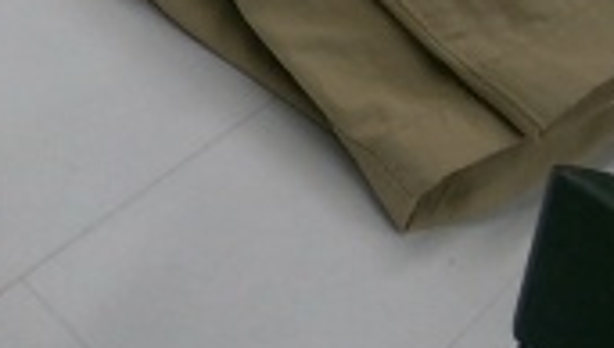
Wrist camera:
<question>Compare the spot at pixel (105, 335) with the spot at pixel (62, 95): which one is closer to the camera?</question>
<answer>spot at pixel (105, 335)</answer>
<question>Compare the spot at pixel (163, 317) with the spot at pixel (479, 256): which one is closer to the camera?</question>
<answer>spot at pixel (163, 317)</answer>
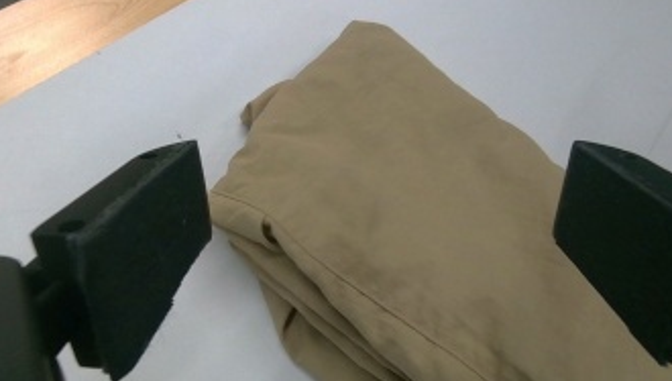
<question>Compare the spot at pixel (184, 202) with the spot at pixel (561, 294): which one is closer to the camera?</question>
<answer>spot at pixel (184, 202)</answer>
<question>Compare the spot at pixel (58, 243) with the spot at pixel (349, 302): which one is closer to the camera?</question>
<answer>spot at pixel (58, 243)</answer>
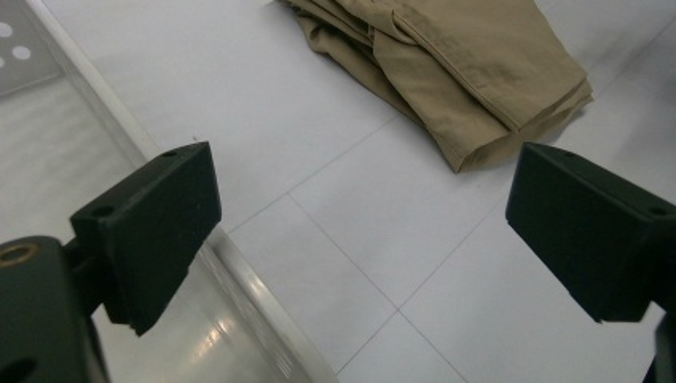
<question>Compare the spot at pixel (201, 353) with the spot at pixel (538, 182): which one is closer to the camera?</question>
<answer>spot at pixel (538, 182)</answer>
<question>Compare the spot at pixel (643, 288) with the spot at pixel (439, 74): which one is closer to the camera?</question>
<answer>spot at pixel (643, 288)</answer>
